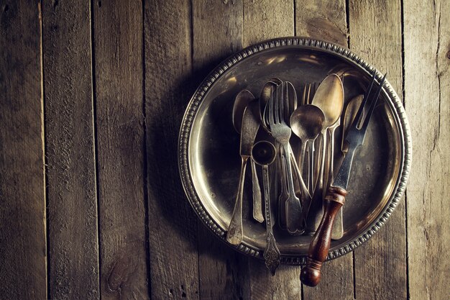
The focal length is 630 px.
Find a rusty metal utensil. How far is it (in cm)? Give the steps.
Pixel: (338, 189)
Endpoints: (306, 284), (375, 70)
Size in pixels = √((375 − 306)² + (284 − 70)²) = 225 px
Physical size ≈ 29.4 cm
Depth = focal length × physical size / size in pixels = 630 × 29.4 / 225 = 82.3 cm
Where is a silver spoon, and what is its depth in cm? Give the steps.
Pixel: (332, 116)
Endpoints: (313, 229), (332, 74)
Size in pixels = √((332 − 313)² + (229 − 74)²) = 156 px
Physical size ≈ 21.5 cm
Depth = focal length × physical size / size in pixels = 630 × 21.5 / 156 = 86.8 cm
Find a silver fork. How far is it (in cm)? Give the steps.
Pixel: (283, 139)
Endpoints: (276, 88), (296, 233)
Size in pixels = √((296 − 276)² + (233 − 88)²) = 146 px
Physical size ≈ 20.1 cm
Depth = focal length × physical size / size in pixels = 630 × 20.1 / 146 = 86.7 cm
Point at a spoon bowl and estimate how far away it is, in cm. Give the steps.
Pixel: (330, 98)
Endpoints: (327, 127), (331, 74)
Size in pixels = √((331 − 327)² + (127 − 74)²) = 53 px
Physical size ≈ 7.3 cm
Depth = focal length × physical size / size in pixels = 630 × 7.3 / 53 = 86.8 cm
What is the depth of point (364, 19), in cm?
90.3
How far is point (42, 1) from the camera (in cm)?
92.5
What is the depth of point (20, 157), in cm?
92.7
